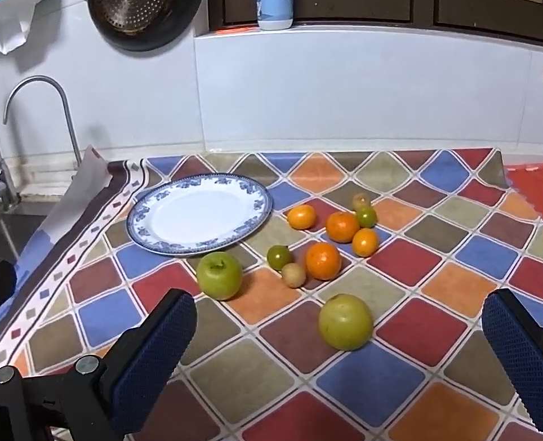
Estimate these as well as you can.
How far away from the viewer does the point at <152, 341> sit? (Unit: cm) ~8.7 cm
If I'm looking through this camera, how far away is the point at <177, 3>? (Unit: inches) ~17.7 in
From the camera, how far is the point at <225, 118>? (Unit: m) ~0.582 m
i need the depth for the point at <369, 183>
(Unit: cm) ~55.3 cm
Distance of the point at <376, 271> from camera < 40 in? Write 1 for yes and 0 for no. 1
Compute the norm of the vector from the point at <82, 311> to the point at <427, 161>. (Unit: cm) ~55.7 cm
